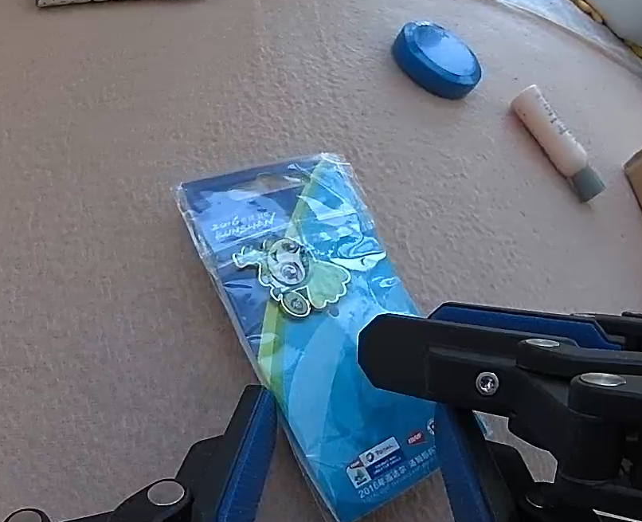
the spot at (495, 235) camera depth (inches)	8.2
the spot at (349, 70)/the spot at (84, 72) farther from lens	spot at (349, 70)
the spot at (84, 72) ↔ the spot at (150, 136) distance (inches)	1.7
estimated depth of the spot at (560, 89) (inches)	12.0
